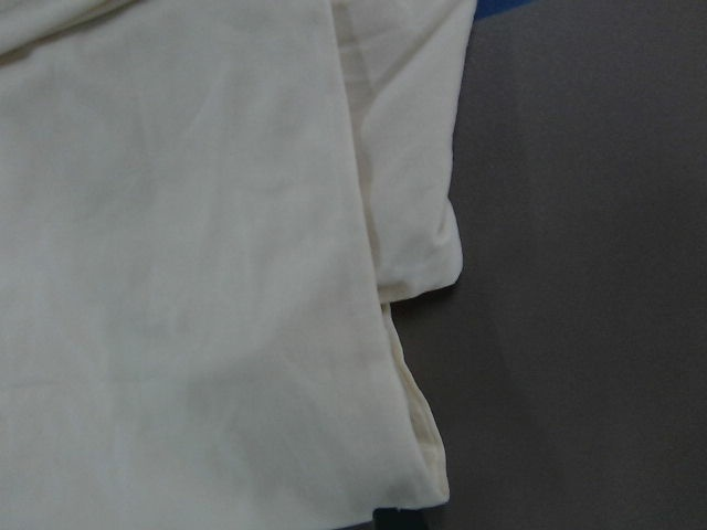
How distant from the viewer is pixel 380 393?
0.562 ft

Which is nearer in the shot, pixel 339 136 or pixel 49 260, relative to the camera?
pixel 339 136

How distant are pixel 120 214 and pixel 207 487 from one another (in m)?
0.10

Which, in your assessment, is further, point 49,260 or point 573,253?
point 49,260

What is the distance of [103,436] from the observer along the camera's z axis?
0.19 m

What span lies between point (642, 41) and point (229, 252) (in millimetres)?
157

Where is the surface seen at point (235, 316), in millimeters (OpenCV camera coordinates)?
(-42, 19, 179)

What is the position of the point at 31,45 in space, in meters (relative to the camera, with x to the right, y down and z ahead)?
(-0.123, -0.083, 0.194)

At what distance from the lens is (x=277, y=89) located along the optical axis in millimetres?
175

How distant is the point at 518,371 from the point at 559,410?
0.02 meters

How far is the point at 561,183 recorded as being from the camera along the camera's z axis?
0.568ft

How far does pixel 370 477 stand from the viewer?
0.567 feet

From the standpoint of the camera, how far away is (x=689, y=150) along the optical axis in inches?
6.57

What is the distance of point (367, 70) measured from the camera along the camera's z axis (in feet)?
0.57

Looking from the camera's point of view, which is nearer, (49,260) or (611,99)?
(611,99)

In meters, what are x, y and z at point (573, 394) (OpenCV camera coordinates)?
(0.075, 0.045, 0.174)

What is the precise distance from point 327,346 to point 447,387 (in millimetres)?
45

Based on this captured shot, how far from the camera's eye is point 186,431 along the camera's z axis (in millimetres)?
183

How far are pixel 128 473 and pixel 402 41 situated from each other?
0.18 meters

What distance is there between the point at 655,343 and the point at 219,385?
5.87 inches

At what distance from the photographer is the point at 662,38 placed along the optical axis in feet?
0.55
